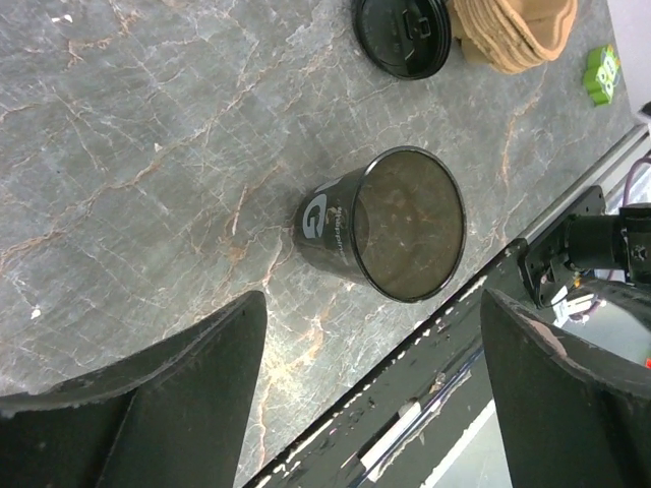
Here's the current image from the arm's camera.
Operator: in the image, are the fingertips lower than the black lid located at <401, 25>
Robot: Yes.
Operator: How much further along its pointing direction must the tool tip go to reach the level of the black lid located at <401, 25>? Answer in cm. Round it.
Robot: 29 cm.
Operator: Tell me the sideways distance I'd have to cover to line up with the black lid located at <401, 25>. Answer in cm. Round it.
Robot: 2 cm to the right.
